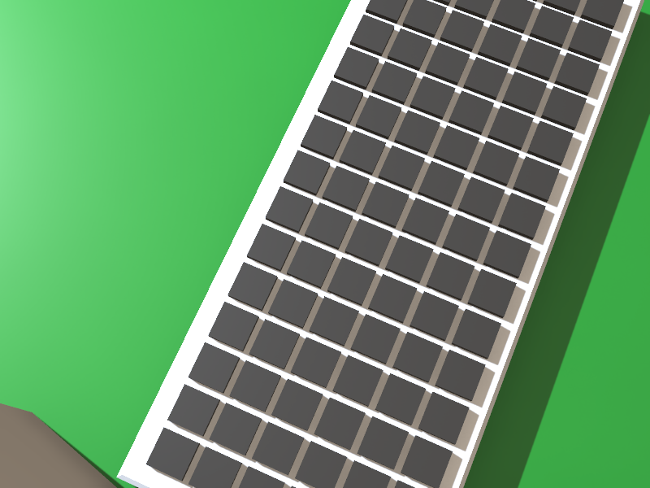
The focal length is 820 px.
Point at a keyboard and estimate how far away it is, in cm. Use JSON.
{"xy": [389, 250], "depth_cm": 35.8}
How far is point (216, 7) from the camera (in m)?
0.410
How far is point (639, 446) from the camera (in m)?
0.347
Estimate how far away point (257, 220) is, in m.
0.362
